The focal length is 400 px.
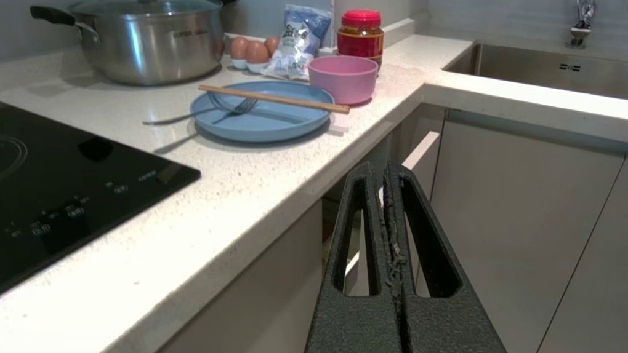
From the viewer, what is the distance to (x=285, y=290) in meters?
0.520

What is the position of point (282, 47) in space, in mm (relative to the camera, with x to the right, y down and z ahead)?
(-60, -245, 769)

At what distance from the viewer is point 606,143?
2.148ft

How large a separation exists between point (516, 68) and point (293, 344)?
3.116 ft

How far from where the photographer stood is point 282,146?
20.44 inches

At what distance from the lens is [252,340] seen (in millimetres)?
470

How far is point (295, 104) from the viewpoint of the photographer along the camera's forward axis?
0.562m

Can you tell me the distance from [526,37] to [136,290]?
1197mm

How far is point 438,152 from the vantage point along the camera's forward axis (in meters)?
0.792

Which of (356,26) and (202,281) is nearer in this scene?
(202,281)

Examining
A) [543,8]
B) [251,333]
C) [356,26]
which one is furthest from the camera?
[543,8]

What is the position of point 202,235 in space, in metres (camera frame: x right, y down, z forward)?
(-0.101, 0.054, 0.362)

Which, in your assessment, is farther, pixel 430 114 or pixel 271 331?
pixel 430 114

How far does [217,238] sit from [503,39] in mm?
1081

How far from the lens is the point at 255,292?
453 mm

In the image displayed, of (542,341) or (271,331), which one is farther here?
(542,341)

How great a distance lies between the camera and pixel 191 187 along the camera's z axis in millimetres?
431

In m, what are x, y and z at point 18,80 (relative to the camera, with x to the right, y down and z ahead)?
(-0.498, -0.161, 0.702)

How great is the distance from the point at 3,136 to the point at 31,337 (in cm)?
36.1

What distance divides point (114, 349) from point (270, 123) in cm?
36.8

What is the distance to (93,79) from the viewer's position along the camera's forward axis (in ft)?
2.476

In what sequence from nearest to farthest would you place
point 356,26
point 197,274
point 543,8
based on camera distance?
1. point 197,274
2. point 356,26
3. point 543,8

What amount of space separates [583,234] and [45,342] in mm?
852
